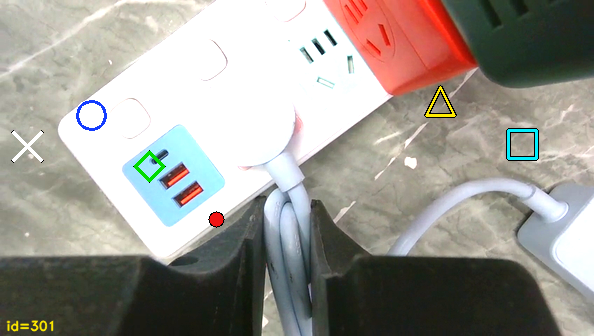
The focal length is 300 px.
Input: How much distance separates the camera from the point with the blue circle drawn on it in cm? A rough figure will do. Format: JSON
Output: {"answer_cm": 13}
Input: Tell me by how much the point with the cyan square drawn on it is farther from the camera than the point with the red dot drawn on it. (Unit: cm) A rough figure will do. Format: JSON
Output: {"answer_cm": 3}
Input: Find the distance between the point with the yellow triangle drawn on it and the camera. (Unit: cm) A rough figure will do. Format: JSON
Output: {"answer_cm": 16}
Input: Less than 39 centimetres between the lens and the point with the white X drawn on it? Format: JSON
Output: {"answer": true}
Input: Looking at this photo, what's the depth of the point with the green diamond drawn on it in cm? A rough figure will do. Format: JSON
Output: {"answer_cm": 13}
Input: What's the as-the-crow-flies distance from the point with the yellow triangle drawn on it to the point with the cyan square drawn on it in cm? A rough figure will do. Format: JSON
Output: {"answer_cm": 5}
